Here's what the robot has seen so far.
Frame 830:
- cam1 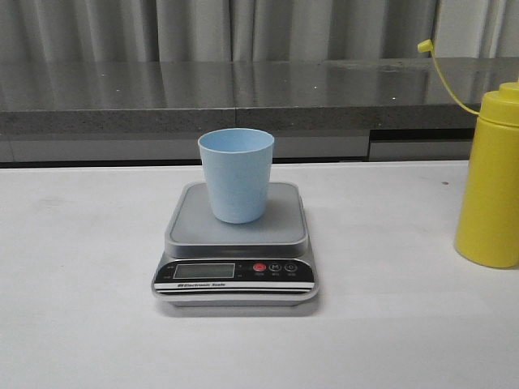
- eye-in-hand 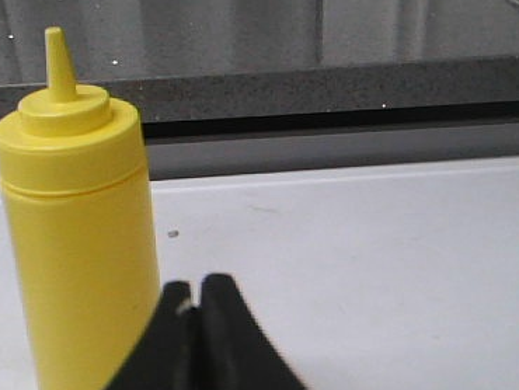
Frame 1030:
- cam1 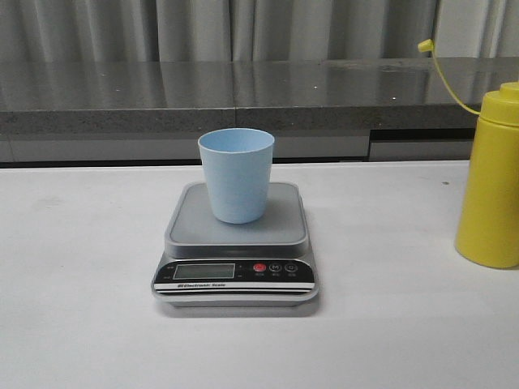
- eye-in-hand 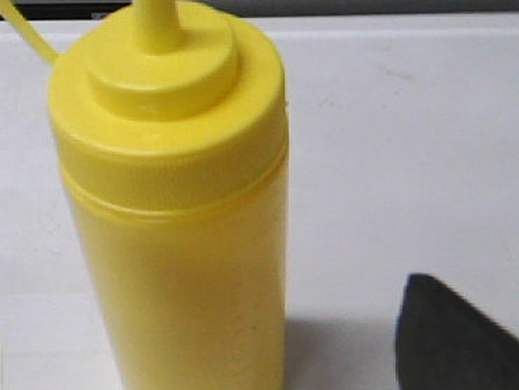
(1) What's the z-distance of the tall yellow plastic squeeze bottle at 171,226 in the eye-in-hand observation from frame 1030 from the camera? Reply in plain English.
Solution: The scene depth at the tall yellow plastic squeeze bottle at 171,226 in the eye-in-hand observation from frame 1030 is 16.8 cm.
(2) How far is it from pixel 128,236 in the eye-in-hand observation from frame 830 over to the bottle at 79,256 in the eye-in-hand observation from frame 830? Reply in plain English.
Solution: Going straight from pixel 128,236 in the eye-in-hand observation from frame 830 to the bottle at 79,256 in the eye-in-hand observation from frame 830 covers 2.2 cm.
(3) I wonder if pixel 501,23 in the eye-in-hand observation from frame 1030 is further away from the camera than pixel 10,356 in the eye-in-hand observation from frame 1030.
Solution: yes
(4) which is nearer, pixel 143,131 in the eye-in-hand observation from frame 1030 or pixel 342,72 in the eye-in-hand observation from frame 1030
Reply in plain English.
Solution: When pixel 143,131 in the eye-in-hand observation from frame 1030 and pixel 342,72 in the eye-in-hand observation from frame 1030 are compared by distance to the camera, the closer is pixel 143,131 in the eye-in-hand observation from frame 1030.
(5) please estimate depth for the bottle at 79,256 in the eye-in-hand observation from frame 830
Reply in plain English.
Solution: The camera is separated from the bottle at 79,256 in the eye-in-hand observation from frame 830 by 28.0 cm.
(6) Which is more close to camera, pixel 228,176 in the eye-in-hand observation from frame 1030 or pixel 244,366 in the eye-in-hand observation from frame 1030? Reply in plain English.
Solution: From the camera's viewpoint, the closer of pixel 228,176 in the eye-in-hand observation from frame 1030 and pixel 244,366 in the eye-in-hand observation from frame 1030 is pixel 228,176 in the eye-in-hand observation from frame 1030.
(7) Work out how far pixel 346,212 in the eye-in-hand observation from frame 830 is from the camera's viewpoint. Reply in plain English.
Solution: The photo places pixel 346,212 in the eye-in-hand observation from frame 830 at a depth of 54.9 cm.
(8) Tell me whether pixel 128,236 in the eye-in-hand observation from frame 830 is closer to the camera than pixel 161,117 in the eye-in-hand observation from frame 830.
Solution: yes
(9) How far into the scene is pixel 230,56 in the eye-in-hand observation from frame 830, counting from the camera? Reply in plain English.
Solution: Pixel 230,56 in the eye-in-hand observation from frame 830 appears at a camera distance of 60.4 cm.
